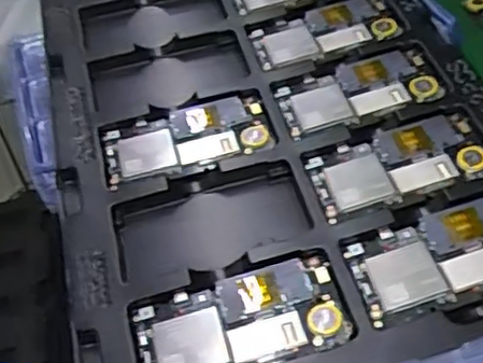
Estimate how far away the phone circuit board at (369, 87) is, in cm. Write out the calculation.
Edge pixels: (281, 114), (434, 68)
Actual size ≈ 12.8 cm
Size in the image = √((434 - 281)² + (114 - 68)²) = 160 px
Focal length ≈ 690 px
Distance = focal length × actual size / size in the image = 690 × 12.8 / 160 = 55.2 cm
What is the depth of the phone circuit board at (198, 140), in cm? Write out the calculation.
Edge pixels: (103, 162), (268, 121)
Actual size ≈ 13.1 cm
Size in the image = √((268 - 103)² + (162 - 121)²) = 170 px
Distance = focal length × actual size / size in the image = 690 × 13.1 / 170 = 53.2 cm
